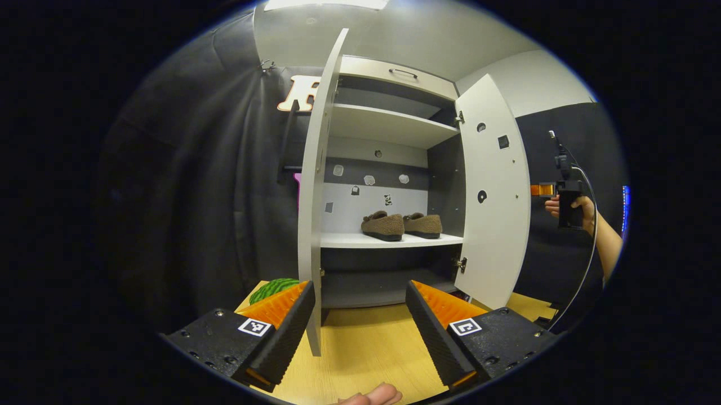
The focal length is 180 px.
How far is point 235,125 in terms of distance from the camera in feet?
1.995

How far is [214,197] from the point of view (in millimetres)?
541

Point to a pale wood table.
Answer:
(360,360)

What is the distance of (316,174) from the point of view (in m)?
0.214

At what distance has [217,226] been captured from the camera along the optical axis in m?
0.551

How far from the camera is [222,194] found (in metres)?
0.587

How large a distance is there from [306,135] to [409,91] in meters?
0.521

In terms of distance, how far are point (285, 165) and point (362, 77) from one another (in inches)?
21.58

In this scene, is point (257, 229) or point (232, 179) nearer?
point (232, 179)

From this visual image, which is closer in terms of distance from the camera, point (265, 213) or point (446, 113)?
point (446, 113)

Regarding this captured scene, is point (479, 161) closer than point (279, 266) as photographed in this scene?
Yes

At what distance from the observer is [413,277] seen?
600 millimetres

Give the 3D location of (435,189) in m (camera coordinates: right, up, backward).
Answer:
(0.330, 0.083, -0.743)

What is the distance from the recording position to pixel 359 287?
1.709ft

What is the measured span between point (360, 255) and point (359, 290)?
23.4 cm

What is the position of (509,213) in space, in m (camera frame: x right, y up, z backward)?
(0.393, -0.021, -0.354)

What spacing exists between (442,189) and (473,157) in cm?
22.3

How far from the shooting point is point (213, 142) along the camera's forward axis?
1.630 feet
